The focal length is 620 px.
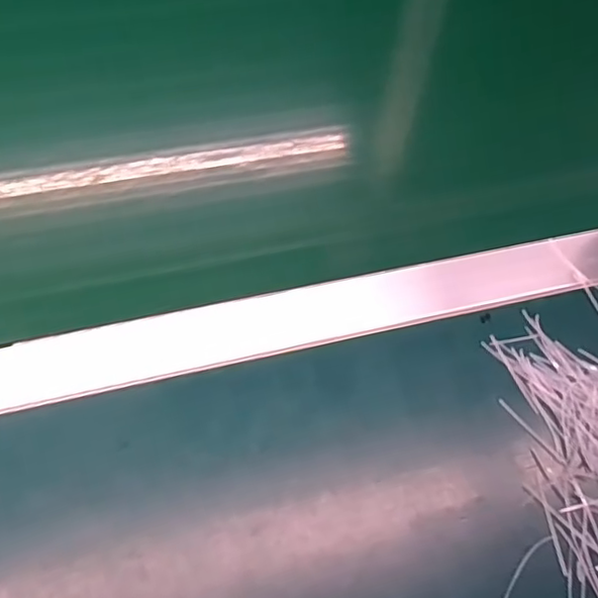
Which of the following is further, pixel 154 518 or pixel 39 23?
pixel 39 23

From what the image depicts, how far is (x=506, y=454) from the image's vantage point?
0.370 m

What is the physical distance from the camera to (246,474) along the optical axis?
14.05 inches

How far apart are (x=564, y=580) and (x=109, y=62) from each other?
1047 mm

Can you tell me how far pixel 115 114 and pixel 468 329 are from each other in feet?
3.079

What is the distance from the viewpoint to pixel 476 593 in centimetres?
33.6

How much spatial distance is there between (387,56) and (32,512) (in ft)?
2.579

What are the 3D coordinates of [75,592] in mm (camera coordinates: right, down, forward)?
(-112, 148, 327)

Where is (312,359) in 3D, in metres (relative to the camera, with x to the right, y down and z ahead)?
(0.009, 0.036, 0.382)

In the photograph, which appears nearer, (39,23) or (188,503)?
(188,503)

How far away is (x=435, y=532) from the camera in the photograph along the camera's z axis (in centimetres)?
34.8

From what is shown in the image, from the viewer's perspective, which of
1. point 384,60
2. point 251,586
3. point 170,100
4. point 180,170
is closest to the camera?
point 251,586

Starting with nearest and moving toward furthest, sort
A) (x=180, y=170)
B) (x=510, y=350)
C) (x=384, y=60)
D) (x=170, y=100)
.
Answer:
1. (x=510, y=350)
2. (x=180, y=170)
3. (x=384, y=60)
4. (x=170, y=100)

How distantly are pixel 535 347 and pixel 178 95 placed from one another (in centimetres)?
92.1

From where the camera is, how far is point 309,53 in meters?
0.991

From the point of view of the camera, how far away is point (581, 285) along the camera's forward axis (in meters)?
0.418

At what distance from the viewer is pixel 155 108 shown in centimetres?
115.0

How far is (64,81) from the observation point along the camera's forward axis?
1.087 m

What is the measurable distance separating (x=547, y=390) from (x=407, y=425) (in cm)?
9.2

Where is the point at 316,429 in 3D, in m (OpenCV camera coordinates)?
(0.011, 0.077, 0.370)

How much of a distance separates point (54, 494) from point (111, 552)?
0.146 feet

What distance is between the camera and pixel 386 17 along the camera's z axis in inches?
33.97

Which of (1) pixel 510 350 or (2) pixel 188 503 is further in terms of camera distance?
(1) pixel 510 350
